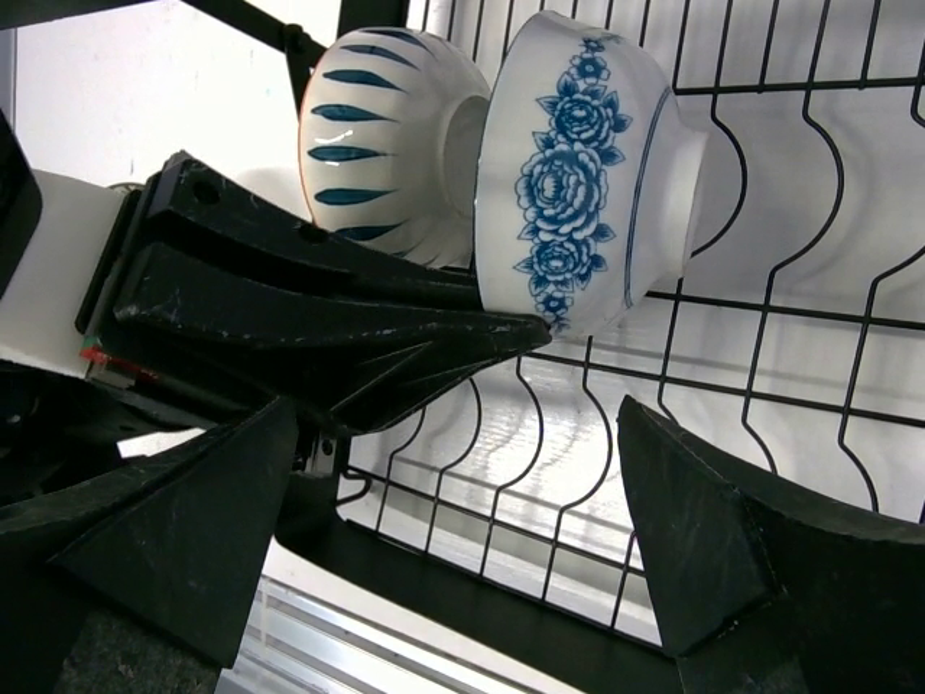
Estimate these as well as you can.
If the dish rack near (x=782, y=353) were picked up and set down at the striped bowl near (x=393, y=101), it would have traveled across the image to the left.
Relative to the dish rack near (x=782, y=353), the floral bowl near (x=588, y=159) is on the left in the image.
Sliding the dish rack near (x=782, y=353) over to the striped bowl near (x=393, y=101) would move it in the image in this vertical direction: up.
Along the image's vertical axis, the floral bowl near (x=588, y=159) is displaced from the dish rack near (x=782, y=353) in this direction: up.
